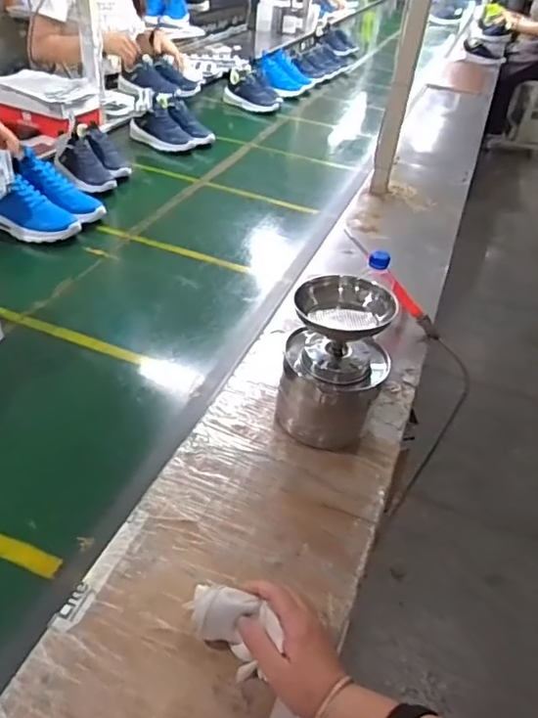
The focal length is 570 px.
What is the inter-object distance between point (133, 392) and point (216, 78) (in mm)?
2034

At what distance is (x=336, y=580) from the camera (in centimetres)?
63.6

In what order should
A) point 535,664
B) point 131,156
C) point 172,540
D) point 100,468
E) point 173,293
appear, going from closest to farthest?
point 172,540 < point 100,468 < point 173,293 < point 535,664 < point 131,156

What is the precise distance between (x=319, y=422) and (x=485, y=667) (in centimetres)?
91.5

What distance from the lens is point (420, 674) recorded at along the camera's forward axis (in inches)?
48.68

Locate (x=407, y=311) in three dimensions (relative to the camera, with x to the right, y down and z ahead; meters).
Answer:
(0.254, -0.087, 1.045)

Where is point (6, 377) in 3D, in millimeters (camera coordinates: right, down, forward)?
(-389, 27, 844)

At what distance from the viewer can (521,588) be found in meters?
1.460

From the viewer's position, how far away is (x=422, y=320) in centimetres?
102.9

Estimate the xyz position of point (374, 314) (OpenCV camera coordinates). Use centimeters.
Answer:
(13.5, -5.7, 73.4)

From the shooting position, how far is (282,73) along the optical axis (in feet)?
8.077

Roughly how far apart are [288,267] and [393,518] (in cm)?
76.3

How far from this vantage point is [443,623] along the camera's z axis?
4.431 ft

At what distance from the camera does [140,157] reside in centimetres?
182.2

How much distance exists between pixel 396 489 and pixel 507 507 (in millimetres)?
342

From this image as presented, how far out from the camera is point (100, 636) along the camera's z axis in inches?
21.59

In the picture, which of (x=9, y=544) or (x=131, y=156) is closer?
(x=9, y=544)

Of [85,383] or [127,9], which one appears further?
[127,9]

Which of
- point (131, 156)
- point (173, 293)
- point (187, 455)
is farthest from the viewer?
point (131, 156)

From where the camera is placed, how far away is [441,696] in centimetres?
119.3

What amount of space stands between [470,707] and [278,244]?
108.6 centimetres

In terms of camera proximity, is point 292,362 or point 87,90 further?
point 87,90

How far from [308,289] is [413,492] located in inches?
43.38
